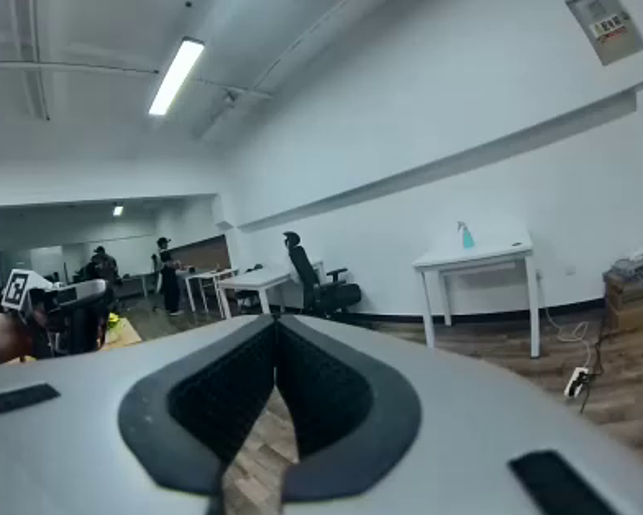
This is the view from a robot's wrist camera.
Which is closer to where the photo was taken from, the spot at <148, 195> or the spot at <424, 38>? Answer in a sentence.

Between the spot at <148, 195> and the spot at <424, 38>, the one more in the foreground is the spot at <424, 38>.

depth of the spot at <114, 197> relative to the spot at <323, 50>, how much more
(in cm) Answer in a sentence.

With the spot at <323, 50> set to zero depth, the spot at <114, 197> sits at 43 cm.

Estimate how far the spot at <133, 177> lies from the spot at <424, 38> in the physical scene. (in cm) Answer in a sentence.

The 3D distance between the spot at <424, 38> and the spot at <133, 177> comes to 402 cm.

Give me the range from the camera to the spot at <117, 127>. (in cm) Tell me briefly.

The depth at the spot at <117, 127> is 255 cm.

